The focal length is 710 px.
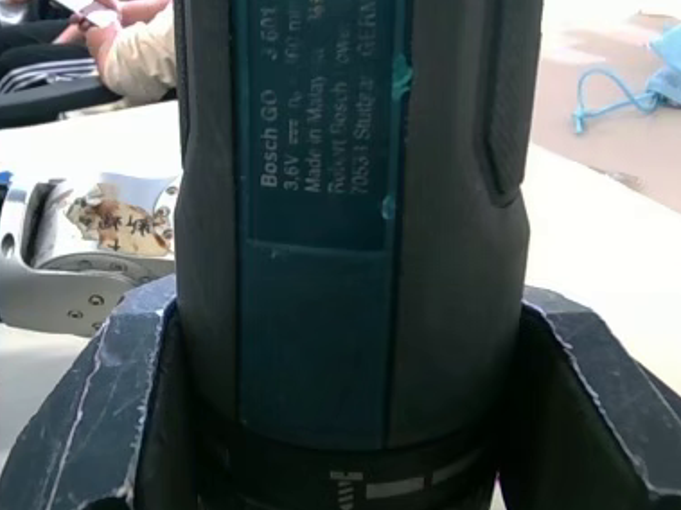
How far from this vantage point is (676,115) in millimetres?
544

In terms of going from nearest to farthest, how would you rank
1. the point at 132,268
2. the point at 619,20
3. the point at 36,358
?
the point at 132,268 < the point at 36,358 < the point at 619,20

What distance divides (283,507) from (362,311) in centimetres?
2.5

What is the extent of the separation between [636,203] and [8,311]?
0.35 m

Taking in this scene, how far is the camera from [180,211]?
70 mm

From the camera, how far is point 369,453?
0.231 feet

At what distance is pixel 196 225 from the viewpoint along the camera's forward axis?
68 millimetres

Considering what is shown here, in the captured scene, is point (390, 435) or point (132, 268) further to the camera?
point (132, 268)

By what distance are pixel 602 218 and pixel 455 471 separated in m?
0.37

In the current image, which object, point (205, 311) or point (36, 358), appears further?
point (36, 358)

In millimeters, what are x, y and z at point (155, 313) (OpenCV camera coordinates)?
(-20, 6, 76)

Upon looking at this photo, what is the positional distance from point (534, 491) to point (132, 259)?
0.21 m

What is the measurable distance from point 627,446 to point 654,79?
0.59m

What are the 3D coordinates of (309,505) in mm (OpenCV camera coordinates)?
(-3, 26, 74)

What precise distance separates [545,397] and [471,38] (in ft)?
0.12

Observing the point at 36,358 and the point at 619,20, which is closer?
the point at 36,358

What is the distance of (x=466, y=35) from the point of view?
2.28 inches

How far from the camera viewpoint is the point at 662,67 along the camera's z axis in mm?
646

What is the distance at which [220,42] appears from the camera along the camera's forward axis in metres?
0.06

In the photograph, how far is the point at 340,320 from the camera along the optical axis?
0.214 ft

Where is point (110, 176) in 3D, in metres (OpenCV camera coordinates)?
(-0.093, -0.032, 0.274)

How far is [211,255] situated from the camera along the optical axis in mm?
67

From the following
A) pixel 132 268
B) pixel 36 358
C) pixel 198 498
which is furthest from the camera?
pixel 36 358
